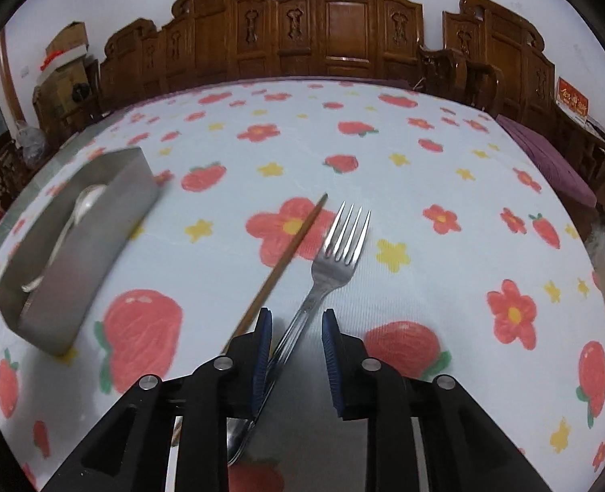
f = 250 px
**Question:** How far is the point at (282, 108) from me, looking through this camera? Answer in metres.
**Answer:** 0.36 metres

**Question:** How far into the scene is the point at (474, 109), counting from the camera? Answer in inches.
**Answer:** 16 inches

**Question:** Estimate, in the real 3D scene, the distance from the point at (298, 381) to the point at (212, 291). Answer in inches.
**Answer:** 3 inches

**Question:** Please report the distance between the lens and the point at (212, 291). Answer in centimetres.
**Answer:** 15 centimetres

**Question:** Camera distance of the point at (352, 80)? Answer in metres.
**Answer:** 0.88 metres

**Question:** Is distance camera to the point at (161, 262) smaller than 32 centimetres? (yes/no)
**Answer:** Yes

